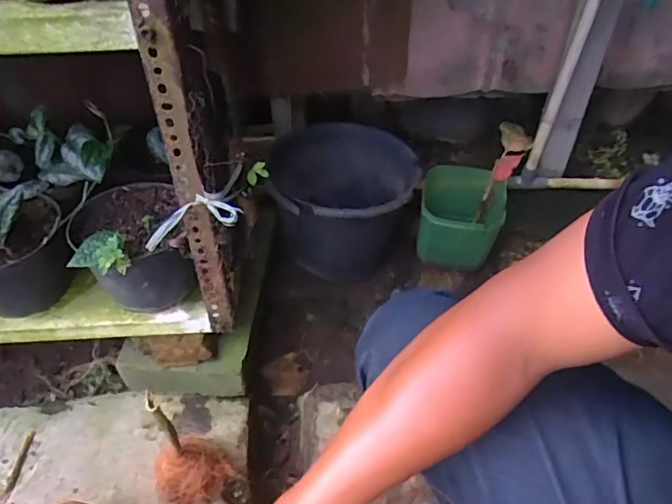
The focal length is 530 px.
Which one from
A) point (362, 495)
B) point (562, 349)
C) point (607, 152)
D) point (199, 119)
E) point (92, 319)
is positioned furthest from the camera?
point (607, 152)

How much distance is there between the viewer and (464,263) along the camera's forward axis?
3.639 ft

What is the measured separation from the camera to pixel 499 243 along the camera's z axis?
1.075 m

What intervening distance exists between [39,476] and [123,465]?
12.3 centimetres

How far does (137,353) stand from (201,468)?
20.1 cm

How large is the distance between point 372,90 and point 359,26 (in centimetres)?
12.8

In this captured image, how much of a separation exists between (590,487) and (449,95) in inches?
33.91

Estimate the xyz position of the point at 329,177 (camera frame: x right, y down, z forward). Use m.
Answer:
(-0.013, -0.149, 1.065)

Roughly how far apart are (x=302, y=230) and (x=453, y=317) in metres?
0.638

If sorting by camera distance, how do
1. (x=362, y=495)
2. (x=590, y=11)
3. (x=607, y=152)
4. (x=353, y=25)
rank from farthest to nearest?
(x=607, y=152)
(x=353, y=25)
(x=590, y=11)
(x=362, y=495)

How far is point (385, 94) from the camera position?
3.666ft

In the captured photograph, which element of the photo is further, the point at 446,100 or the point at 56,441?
the point at 446,100

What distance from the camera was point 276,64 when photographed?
3.728 feet

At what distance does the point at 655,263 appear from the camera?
30.6 cm

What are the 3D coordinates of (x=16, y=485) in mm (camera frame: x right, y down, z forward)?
(-470, 343, 772)

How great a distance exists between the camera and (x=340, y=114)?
1.179m

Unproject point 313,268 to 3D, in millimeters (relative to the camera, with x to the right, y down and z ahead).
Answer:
(-45, 32, 1054)

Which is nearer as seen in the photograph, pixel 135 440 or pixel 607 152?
pixel 135 440

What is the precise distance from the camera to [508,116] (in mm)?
1259

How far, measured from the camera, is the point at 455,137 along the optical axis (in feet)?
4.208

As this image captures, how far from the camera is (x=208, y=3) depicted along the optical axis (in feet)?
2.967

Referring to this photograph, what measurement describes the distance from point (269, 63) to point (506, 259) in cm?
63.9

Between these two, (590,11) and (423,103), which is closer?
(590,11)
